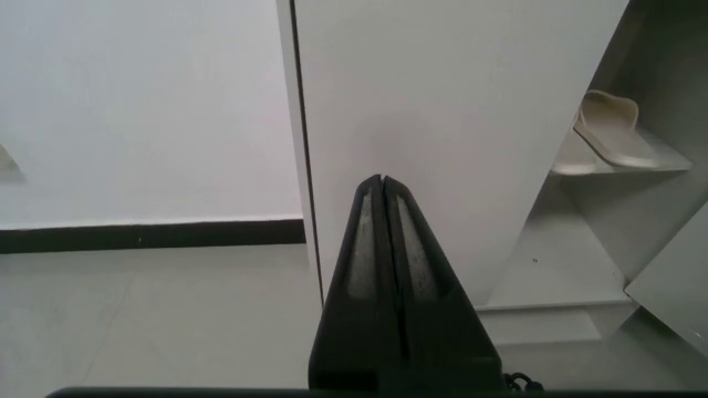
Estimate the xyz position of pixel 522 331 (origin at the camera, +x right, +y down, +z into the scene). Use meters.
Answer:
(0.305, 0.228, 0.644)

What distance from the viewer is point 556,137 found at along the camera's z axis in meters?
0.329

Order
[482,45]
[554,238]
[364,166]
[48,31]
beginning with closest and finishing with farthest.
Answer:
1. [482,45]
2. [364,166]
3. [48,31]
4. [554,238]

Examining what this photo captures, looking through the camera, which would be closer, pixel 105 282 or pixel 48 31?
pixel 48 31

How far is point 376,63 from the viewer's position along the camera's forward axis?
267 mm

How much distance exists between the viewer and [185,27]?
19.74 inches

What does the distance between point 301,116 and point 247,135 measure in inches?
14.34

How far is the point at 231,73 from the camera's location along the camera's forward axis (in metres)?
0.549

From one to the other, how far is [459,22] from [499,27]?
0.031 meters

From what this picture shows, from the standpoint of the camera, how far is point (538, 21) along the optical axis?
25.8cm

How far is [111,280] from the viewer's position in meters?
0.734

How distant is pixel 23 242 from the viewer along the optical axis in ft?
2.474

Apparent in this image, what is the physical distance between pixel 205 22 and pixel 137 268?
524 millimetres

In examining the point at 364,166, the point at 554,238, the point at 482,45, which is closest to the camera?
the point at 482,45

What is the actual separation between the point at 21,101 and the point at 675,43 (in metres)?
0.949

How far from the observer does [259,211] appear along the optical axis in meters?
0.740

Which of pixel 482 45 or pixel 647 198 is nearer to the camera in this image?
pixel 482 45

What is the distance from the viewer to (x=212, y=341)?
649 millimetres

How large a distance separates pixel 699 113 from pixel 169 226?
875 millimetres

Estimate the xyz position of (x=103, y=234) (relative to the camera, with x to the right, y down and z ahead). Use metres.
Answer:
(-0.515, 0.065, 0.748)

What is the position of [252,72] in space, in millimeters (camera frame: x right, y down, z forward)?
(-150, -199, 549)

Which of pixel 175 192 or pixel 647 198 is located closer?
pixel 647 198

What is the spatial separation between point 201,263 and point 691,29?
0.880 metres
